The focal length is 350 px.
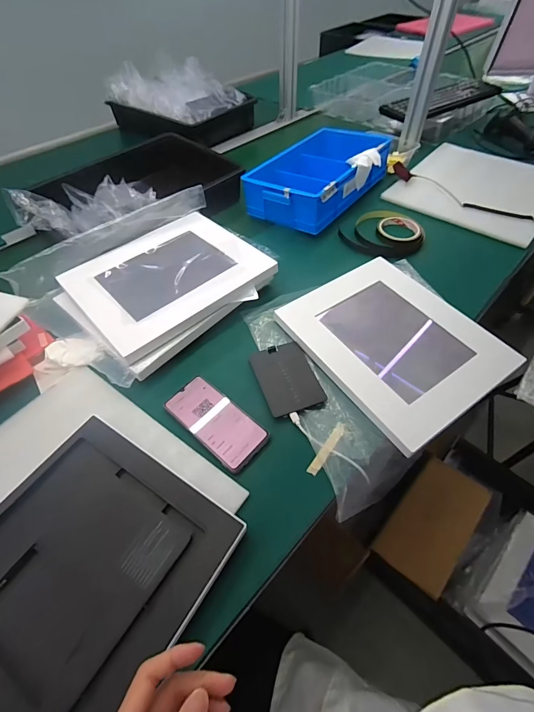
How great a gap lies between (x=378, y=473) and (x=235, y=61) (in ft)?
4.54

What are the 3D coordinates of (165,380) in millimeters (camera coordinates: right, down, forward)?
(-152, 36, 526)

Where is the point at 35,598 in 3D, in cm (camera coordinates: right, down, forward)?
(-22.9, 23.9, 34.4)

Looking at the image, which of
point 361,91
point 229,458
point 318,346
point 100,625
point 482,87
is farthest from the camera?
point 361,91

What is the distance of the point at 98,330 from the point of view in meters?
0.54

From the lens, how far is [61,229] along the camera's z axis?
0.64m

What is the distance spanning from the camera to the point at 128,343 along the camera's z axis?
0.51m

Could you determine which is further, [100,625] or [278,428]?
[278,428]

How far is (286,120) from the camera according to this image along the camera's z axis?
1.12m

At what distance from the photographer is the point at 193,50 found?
1135 millimetres

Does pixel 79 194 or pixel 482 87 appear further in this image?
pixel 482 87

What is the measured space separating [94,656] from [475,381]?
0.54 meters

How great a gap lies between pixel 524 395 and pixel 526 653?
0.72 meters

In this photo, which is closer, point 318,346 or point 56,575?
point 56,575

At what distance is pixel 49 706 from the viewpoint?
29.8 centimetres

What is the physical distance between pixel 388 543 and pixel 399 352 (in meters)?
0.48

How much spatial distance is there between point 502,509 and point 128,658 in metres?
1.00

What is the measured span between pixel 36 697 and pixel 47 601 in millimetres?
70

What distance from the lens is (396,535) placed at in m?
0.77

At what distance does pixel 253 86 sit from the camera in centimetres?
125.0

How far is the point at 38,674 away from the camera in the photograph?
1.019ft

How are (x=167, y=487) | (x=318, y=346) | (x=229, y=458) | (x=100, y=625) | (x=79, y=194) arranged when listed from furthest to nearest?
(x=79, y=194)
(x=318, y=346)
(x=229, y=458)
(x=167, y=487)
(x=100, y=625)

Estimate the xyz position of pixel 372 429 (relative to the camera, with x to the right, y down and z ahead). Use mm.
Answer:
(144, 101, 476)
